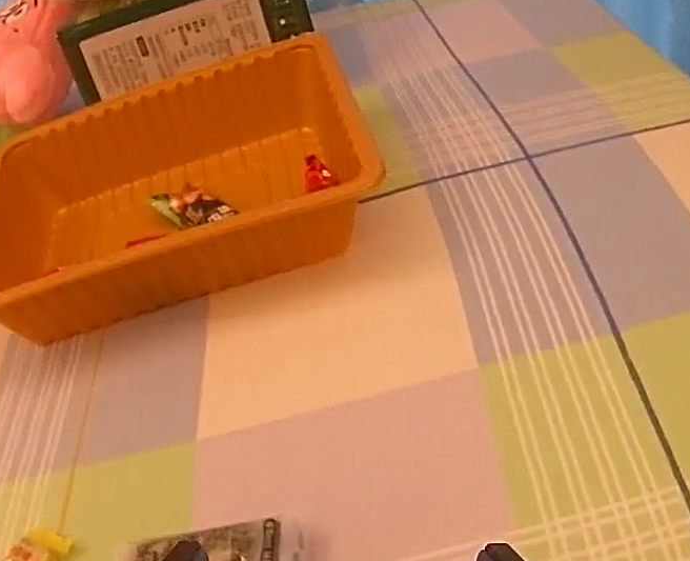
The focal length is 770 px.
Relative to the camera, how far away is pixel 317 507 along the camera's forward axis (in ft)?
1.103

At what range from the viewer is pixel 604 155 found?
495 mm

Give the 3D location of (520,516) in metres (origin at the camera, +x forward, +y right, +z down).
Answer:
(0.308, 0.072, 0.096)

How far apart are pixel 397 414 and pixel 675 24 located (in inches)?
30.09

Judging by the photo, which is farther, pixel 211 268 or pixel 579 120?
pixel 579 120

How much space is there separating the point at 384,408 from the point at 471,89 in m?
0.320

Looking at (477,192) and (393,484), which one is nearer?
(393,484)

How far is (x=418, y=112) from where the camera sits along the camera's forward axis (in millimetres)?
591

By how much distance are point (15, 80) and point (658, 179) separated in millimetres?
537

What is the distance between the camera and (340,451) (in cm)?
35.8

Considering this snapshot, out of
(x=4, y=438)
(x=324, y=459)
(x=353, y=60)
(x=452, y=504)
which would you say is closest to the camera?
(x=452, y=504)

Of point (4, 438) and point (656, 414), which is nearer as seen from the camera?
point (656, 414)

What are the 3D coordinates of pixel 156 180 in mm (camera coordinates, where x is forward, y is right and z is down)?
(589, -143, -78)

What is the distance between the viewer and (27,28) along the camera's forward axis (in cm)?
69.1

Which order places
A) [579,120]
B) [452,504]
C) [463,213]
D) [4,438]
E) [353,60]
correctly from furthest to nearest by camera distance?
[353,60] > [579,120] > [463,213] > [4,438] > [452,504]

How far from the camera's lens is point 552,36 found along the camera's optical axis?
2.148ft

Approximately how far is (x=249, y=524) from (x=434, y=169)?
0.949 ft

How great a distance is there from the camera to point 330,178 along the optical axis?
0.494m

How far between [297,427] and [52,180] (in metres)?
0.327

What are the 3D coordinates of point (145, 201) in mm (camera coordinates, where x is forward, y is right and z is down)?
(570, -147, -60)

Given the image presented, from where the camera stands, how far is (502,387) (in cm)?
36.5

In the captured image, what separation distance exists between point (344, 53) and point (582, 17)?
8.77 inches

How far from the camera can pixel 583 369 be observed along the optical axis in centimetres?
36.1
